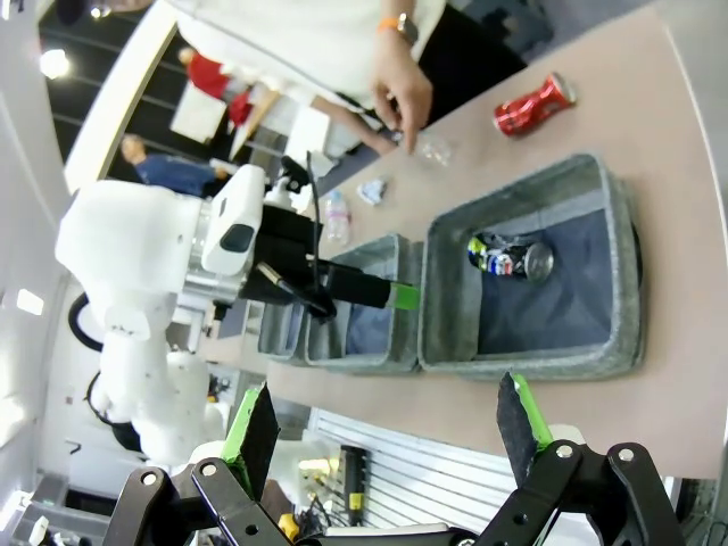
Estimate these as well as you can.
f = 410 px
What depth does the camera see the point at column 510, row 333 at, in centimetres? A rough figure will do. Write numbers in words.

fifty-two centimetres

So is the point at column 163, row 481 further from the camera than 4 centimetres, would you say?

yes

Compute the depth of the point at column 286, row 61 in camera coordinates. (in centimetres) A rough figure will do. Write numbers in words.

seventy-eight centimetres

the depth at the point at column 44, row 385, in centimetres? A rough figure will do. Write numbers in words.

four hundred fifty-seven centimetres

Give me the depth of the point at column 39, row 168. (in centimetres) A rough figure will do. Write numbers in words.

two hundred eighty-six centimetres

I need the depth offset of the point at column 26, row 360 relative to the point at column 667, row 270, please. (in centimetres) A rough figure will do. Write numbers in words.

three hundred twenty-six centimetres

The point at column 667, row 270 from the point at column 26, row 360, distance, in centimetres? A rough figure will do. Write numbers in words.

five hundred thirty-seven centimetres

